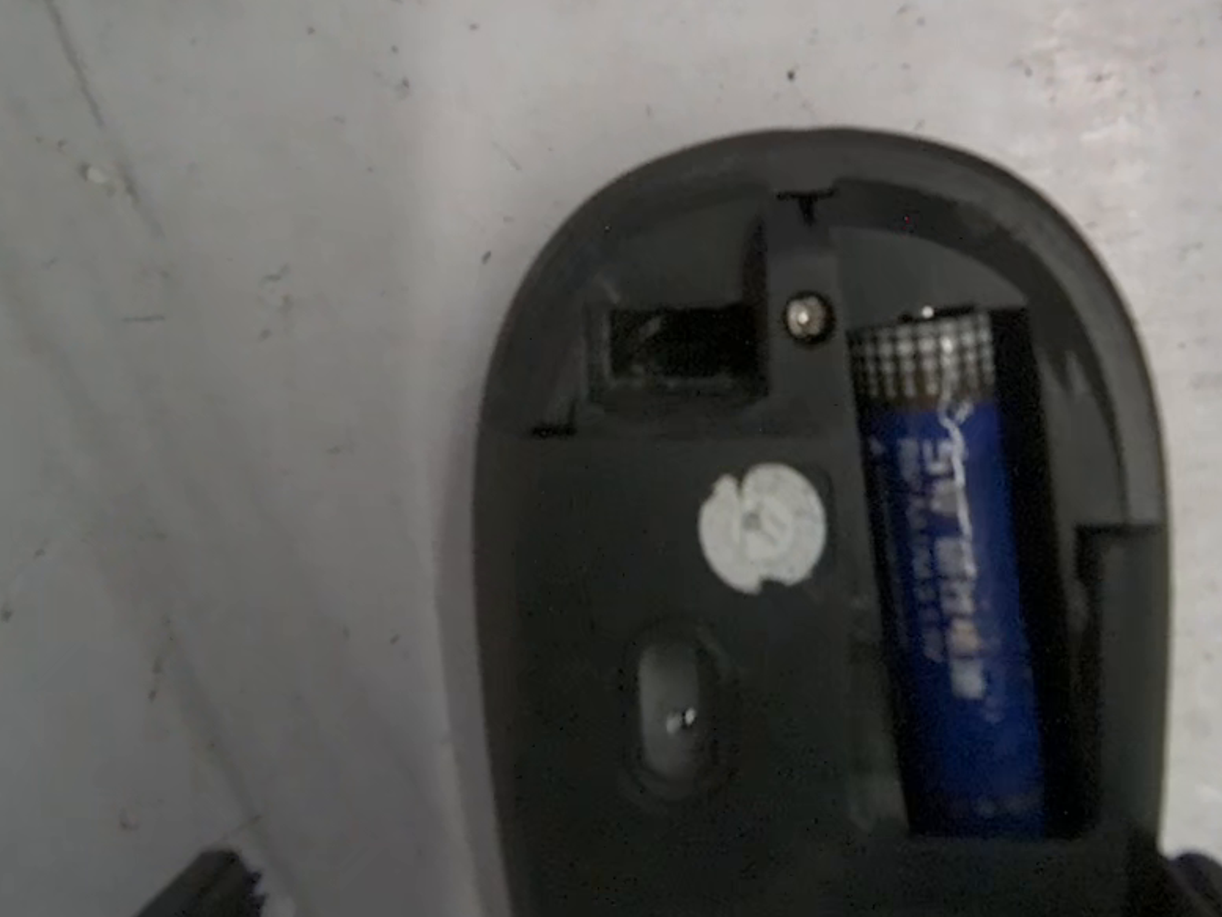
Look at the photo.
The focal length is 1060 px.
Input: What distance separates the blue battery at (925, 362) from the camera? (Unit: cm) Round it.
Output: 9 centimeters, roughly.
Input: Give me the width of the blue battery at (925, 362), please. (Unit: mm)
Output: Looks like 12 millimeters.
